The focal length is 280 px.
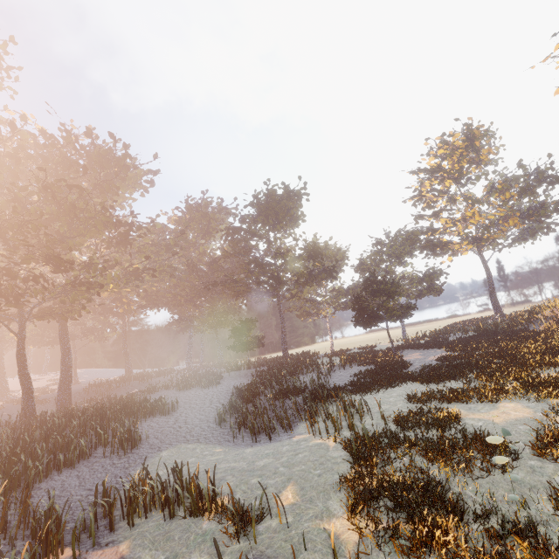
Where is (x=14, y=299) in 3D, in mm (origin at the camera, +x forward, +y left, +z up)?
(20812, 19739, -1463)

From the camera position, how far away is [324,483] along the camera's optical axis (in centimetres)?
900

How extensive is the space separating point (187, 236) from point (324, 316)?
105 feet

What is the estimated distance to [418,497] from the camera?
24.1 ft

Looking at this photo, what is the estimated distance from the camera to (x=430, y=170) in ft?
151

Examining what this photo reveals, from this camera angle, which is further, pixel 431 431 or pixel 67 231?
pixel 67 231

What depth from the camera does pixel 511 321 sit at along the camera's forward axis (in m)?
32.9

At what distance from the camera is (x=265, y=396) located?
71.5 feet

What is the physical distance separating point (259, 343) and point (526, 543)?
134 ft

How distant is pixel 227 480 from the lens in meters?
10.5

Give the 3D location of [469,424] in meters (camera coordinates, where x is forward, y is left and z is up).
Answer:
(11.05, -7.51, -5.75)

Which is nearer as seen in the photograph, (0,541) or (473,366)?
(0,541)

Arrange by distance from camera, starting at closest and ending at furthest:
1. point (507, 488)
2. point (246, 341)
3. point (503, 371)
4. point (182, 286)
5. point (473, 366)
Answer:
point (507, 488) → point (503, 371) → point (473, 366) → point (246, 341) → point (182, 286)

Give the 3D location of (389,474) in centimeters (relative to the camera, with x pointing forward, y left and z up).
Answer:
(832, -329, -581)

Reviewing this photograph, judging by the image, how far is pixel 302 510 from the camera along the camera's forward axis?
311 inches

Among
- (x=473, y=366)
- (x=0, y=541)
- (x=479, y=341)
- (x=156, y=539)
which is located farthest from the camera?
(x=479, y=341)

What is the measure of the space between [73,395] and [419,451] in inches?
1990

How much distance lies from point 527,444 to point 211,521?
33.4ft

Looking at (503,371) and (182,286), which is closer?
(503,371)

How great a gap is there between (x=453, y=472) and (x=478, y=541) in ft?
7.78

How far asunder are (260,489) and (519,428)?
31.0ft

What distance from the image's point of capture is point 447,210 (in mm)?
55062

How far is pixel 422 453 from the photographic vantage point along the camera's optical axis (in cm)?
966
